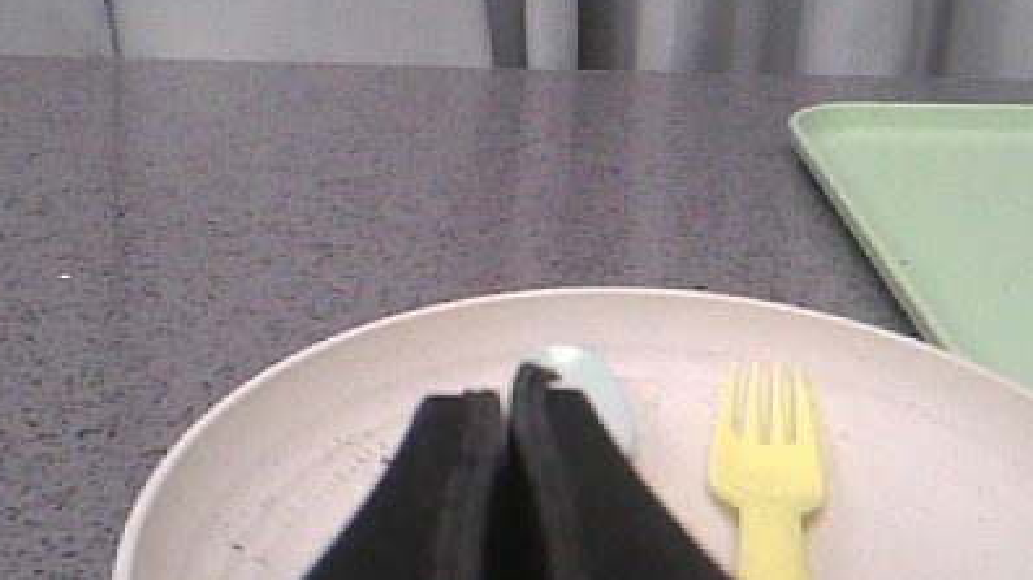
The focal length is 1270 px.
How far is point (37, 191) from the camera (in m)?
0.47
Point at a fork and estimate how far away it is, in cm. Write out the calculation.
Location: (771, 482)
Opposite edges: (719, 503), (823, 503)
Apparent size = 823 − 719 = 104 px
True size ≈ 2.3 cm
Depth = focal length × true size / apparent size = 1270 × 2.3 / 104 = 28.1 cm
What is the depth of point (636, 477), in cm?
9.9
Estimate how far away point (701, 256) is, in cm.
42.8
